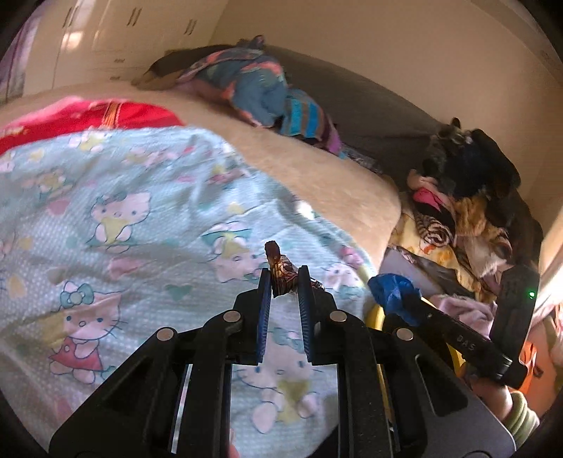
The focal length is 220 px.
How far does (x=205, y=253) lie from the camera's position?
26.2 cm

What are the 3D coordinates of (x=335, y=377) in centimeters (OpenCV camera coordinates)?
(5.8, 16.5, 18.5)

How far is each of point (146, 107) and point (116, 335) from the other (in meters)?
0.615

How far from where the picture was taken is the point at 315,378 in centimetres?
17.6

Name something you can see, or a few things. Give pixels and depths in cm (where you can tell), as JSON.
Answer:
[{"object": "red cloth", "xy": [106, 116]}, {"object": "crumpled brown foil wrapper", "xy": [280, 270], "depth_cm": 12.2}, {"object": "cat-print blanket", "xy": [141, 218], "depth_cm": 25.2}, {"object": "blue glove", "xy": [396, 291], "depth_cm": 19.7}]

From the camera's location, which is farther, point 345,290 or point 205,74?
point 205,74

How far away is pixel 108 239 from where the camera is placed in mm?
207

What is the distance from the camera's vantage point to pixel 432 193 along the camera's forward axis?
2.902ft

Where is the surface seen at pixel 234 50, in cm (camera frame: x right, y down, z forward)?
(-27.9, -103.7, 96.7)

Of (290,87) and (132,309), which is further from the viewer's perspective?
(290,87)

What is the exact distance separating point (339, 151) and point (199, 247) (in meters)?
1.056

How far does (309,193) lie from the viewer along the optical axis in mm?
586

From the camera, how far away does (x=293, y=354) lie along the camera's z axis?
0.633ft

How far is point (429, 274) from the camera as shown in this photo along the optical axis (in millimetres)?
899

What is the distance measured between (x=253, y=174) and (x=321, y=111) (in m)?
0.851

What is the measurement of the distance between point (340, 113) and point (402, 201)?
80.8cm

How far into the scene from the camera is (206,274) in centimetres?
23.5

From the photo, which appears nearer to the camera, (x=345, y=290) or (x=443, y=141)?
(x=345, y=290)
